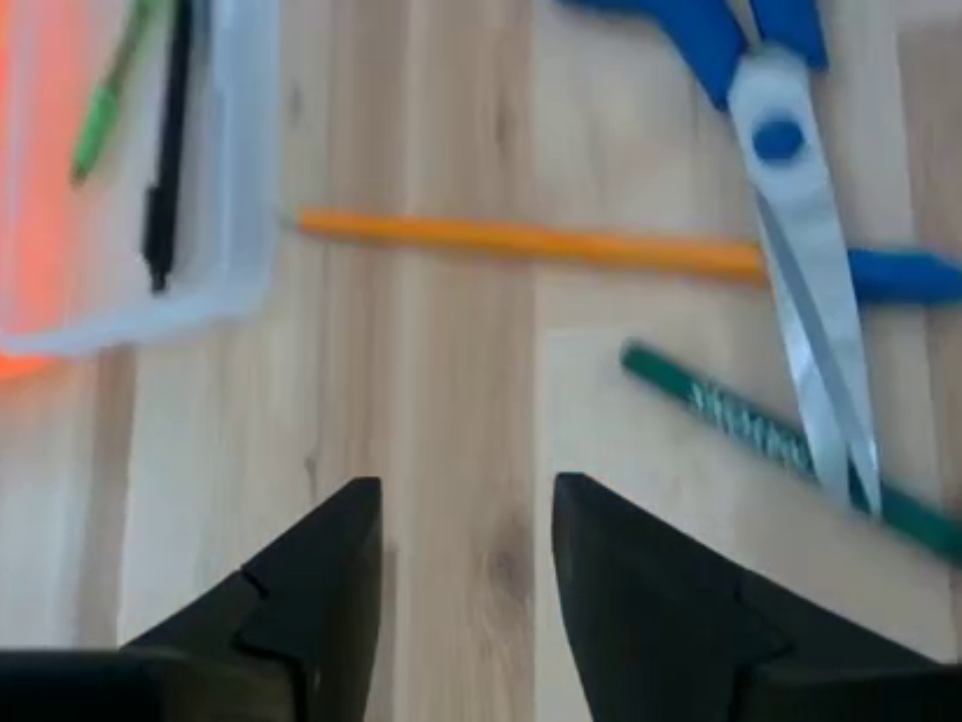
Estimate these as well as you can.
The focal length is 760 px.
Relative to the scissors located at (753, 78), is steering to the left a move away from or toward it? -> away from
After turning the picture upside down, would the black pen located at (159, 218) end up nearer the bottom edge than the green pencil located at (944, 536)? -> yes
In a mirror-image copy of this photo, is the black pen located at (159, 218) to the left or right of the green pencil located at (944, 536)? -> right
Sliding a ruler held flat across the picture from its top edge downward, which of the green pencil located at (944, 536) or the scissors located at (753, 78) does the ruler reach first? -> the scissors
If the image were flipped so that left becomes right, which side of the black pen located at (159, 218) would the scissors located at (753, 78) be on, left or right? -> left
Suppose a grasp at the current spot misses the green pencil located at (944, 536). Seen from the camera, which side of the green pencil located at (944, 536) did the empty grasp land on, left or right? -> left
